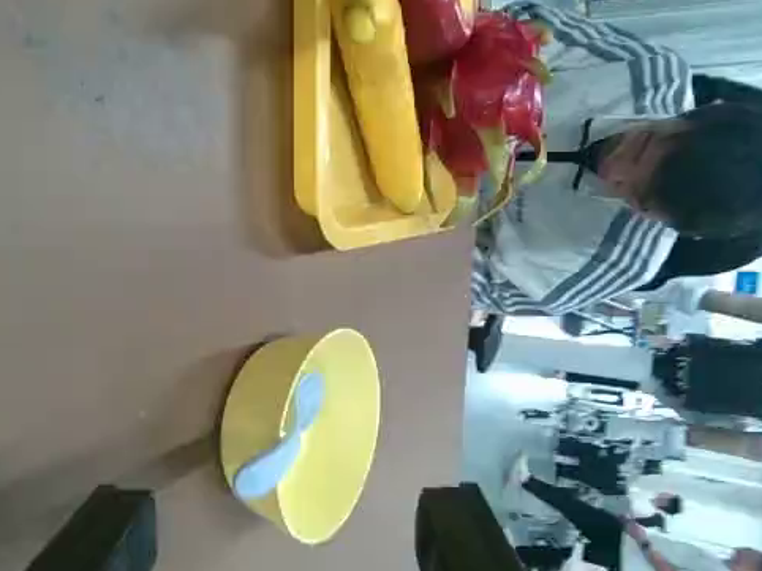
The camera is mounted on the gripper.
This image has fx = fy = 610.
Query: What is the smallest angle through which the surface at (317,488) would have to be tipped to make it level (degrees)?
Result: About 62°
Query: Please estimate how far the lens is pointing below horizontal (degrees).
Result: About 24°
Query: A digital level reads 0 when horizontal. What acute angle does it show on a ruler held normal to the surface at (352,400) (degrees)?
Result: About 31°
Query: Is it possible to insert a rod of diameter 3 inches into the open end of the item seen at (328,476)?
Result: Yep
